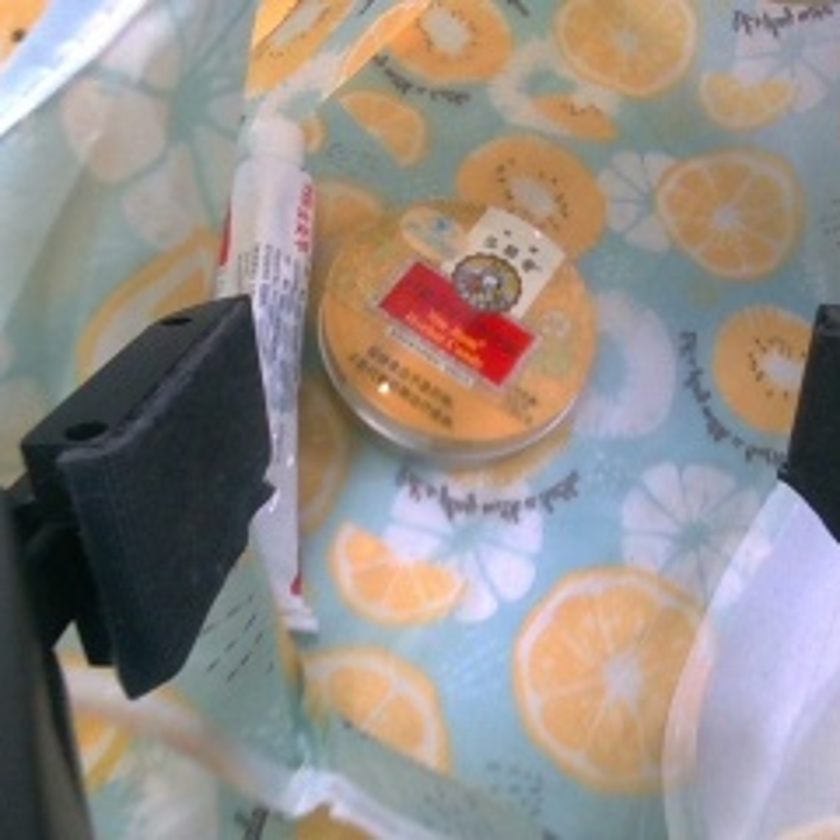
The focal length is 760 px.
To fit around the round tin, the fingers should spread 0.070 m.
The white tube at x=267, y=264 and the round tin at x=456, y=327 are 0.049 m apart.
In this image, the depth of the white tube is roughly 0.189 m.
